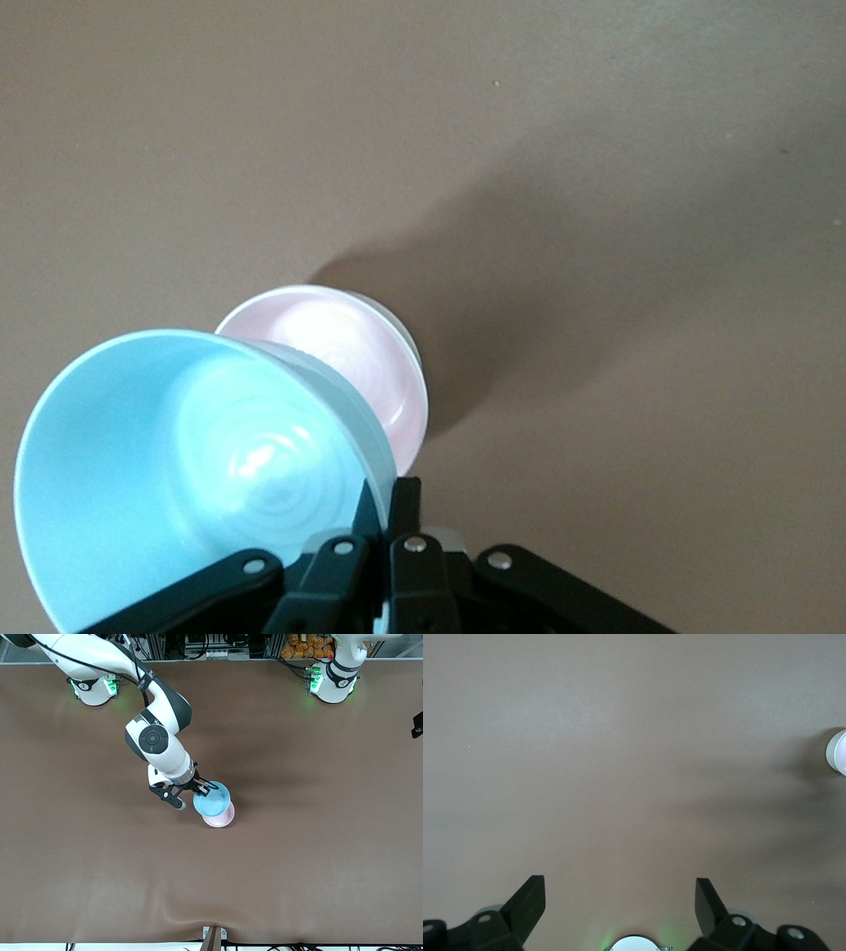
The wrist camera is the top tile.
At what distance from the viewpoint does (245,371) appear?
0.601 ft

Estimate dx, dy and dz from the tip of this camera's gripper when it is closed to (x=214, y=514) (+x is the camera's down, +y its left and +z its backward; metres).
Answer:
(0.015, 0.070, -0.030)

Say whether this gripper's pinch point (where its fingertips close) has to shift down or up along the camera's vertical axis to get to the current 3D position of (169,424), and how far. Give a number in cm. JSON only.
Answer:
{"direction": "up", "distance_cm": 2.1}

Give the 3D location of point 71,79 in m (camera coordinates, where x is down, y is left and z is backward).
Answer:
(-0.137, 0.201, -0.288)

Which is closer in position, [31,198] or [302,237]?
[302,237]

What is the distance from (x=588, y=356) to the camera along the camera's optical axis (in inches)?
10.78

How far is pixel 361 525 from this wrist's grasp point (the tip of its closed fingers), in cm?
3.5

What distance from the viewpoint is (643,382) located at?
0.271 m

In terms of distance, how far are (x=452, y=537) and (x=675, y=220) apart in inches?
7.75

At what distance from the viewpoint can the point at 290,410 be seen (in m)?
0.186

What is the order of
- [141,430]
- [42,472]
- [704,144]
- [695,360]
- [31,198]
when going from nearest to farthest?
1. [42,472]
2. [141,430]
3. [704,144]
4. [695,360]
5. [31,198]

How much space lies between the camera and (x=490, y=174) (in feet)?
0.861

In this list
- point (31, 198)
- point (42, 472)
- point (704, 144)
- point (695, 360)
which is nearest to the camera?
point (42, 472)

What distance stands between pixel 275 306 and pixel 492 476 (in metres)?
0.156

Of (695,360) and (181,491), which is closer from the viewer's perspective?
(181,491)

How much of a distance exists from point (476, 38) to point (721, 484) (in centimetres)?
26.5

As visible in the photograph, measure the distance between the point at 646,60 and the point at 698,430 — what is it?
0.620 ft

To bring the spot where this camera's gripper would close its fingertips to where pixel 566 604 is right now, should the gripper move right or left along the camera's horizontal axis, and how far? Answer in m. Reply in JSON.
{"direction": "right", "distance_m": 0.037}

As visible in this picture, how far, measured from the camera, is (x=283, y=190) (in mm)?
283

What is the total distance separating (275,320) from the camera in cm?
26.0

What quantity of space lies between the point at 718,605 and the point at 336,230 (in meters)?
0.302

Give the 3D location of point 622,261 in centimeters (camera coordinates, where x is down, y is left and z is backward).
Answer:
(-3.0, -10.0, -26.0)

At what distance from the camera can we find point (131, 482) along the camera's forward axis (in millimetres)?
182

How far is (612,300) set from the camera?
0.869 feet

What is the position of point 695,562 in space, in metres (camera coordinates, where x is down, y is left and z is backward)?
(0.137, -0.152, -0.285)

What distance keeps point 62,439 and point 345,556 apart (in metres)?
0.110

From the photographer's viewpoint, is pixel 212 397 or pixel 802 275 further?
pixel 802 275
